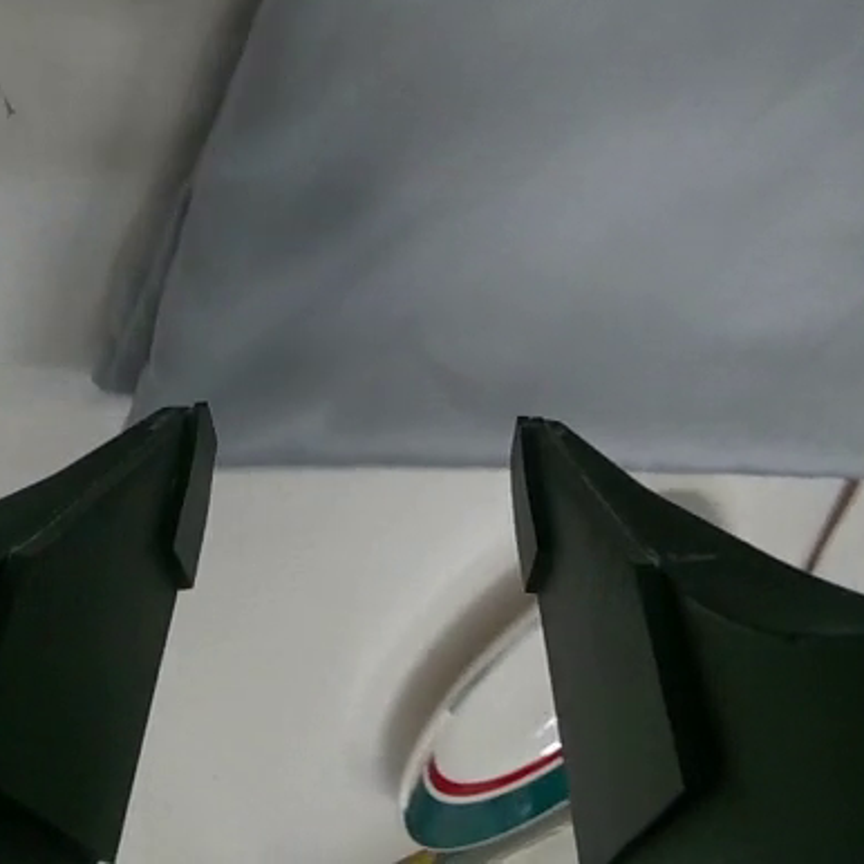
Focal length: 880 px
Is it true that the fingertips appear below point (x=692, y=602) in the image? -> No.
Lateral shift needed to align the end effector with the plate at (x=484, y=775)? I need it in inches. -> Right by 2.1 inches.
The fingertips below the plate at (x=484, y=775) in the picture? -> No.
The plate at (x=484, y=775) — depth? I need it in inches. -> ~17.7 inches.
